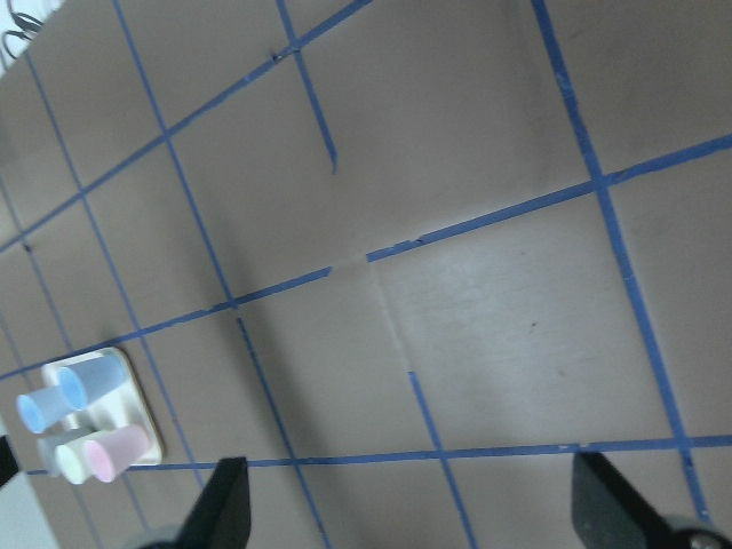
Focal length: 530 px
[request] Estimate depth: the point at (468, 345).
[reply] Roughly 55.1 cm
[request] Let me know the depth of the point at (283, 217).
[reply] Roughly 63.8 cm
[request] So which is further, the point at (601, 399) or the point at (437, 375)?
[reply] The point at (437, 375)
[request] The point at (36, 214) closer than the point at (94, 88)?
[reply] No
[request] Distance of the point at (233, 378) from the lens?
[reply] Roughly 76.6 cm
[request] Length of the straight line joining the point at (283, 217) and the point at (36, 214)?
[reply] Roughly 57.5 cm
